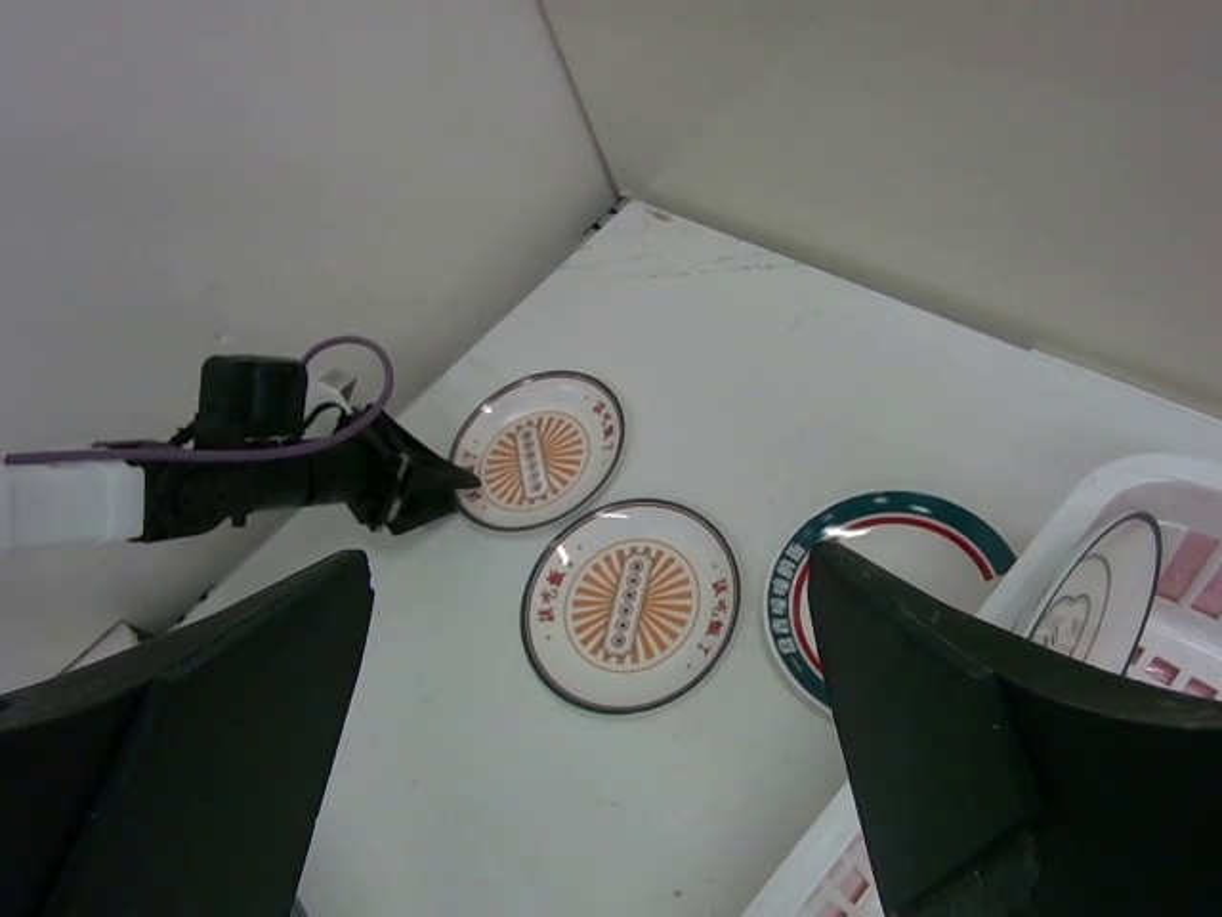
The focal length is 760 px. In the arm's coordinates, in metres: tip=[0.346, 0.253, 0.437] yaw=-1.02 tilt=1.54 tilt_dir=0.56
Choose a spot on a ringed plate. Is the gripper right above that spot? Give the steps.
Ringed plate: at (1093, 591)
Going straight down, the gripper lands at: (805, 889)
Gap right in the picture: about 0.180 m
Gap up in the picture: about 0.111 m
Picture right, in the arm's axes = (cos(yaw), sin(yaw)) = (cos(-1.02), sin(-1.02)) = (0.523, -0.852)
Picture up, in the arm's axes = (-sin(yaw), cos(yaw)) = (0.852, 0.523)
Move = gap right * picture right + gap up * picture up = 0.180 * (0.523, -0.852) + 0.111 * (0.852, 0.523) = (0.189, -0.095) m
New position = tip + move = (0.346, 0.253) + (0.189, -0.095) = (0.535, 0.158) m
Distance to move = sqrt(0.189^2 + (-0.095)^2) = 0.212 m
Lined up (within 0.02 m)? 0.212 >= 0.02, so no
